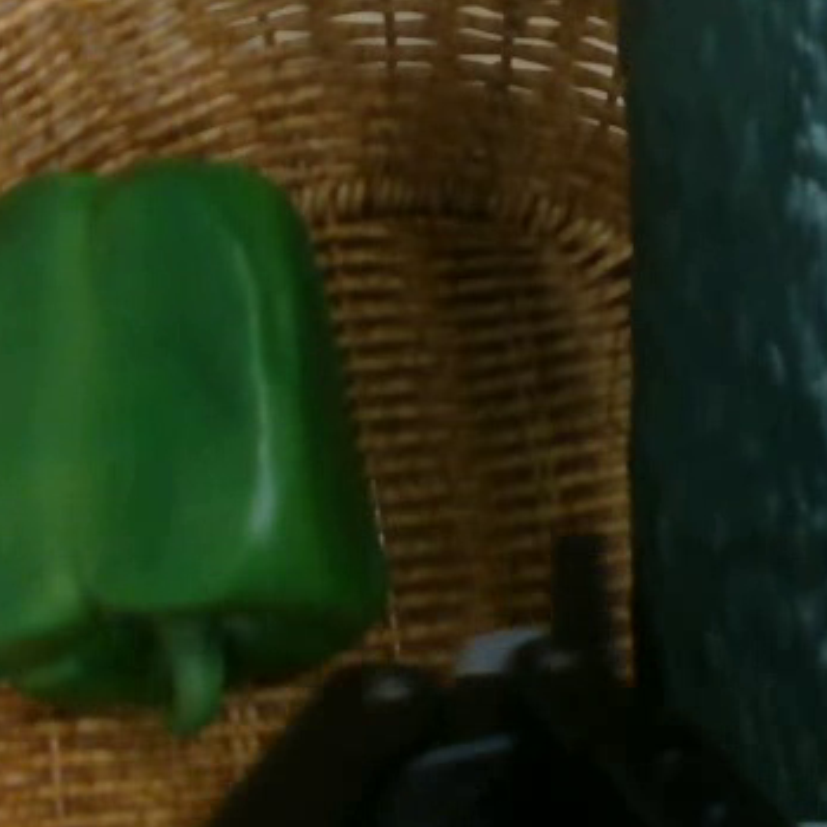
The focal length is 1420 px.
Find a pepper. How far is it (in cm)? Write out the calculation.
Location: (126, 431)
Edges: (63, 172), (186, 731)
Apparent size = √((186 − 63)² + (731 − 172)²) = 572 px
True size ≈ 9.1 cm
Distance from the camera = focal length × true size ÷ apparent size = 1420 × 9.1 ÷ 572 = 22.6 cm
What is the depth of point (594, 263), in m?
0.271
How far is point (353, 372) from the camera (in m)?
0.268
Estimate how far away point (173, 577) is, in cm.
20.4
